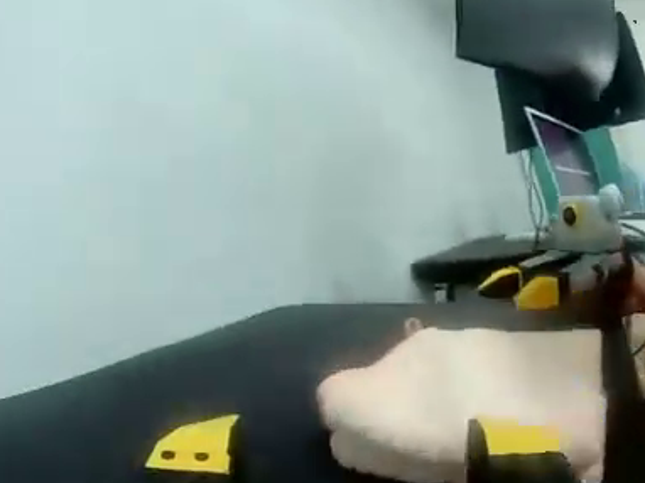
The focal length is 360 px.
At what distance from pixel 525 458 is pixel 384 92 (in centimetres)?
133.9

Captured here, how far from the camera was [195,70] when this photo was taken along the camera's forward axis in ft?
2.274

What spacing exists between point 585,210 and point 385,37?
1278mm

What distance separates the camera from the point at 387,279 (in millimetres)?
1160

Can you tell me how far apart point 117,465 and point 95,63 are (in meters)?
0.656

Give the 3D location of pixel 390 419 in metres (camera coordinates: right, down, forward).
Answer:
(0.035, 0.096, 0.173)

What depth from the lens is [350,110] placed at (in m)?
1.088

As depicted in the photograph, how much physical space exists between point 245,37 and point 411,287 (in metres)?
0.987

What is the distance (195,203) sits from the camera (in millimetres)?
688

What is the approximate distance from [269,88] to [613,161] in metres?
0.878

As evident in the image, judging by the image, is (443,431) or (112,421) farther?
(112,421)

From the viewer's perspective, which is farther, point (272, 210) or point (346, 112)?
point (346, 112)

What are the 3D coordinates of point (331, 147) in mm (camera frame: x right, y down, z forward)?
(23, -270, 1006)

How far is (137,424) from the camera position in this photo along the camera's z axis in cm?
27.5

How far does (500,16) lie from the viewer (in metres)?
0.457

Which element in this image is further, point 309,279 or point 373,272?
point 373,272

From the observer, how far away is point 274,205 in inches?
33.15

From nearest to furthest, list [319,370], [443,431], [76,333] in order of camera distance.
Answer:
[443,431] → [319,370] → [76,333]

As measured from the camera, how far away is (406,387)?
0.651 ft

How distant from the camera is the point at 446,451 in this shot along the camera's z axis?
0.479 feet

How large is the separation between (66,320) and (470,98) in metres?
2.221

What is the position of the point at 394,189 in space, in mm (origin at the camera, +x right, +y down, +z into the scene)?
(249, -182, 1227)

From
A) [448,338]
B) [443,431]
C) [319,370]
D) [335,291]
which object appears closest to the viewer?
[443,431]
